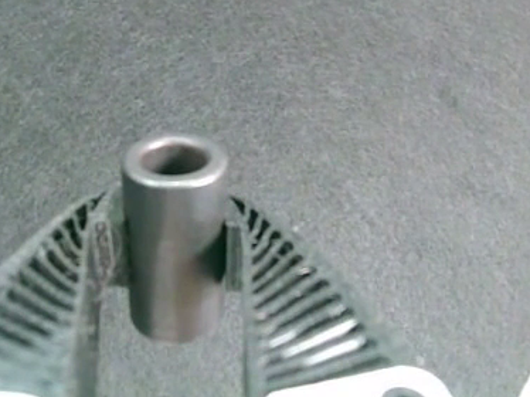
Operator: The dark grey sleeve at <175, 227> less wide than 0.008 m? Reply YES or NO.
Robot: NO
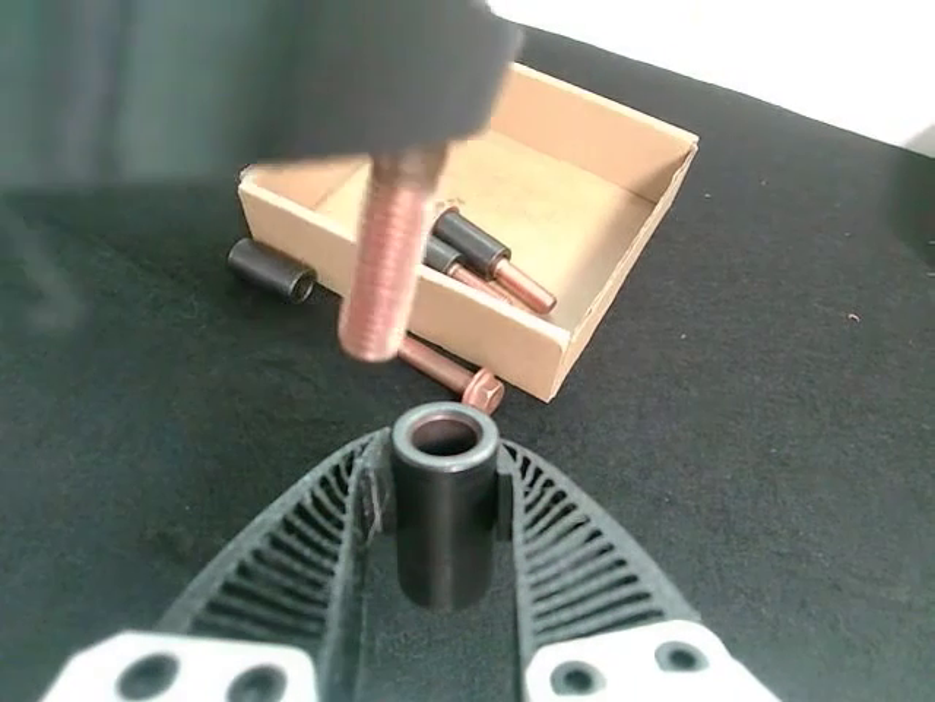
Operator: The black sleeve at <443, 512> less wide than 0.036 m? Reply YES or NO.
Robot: YES
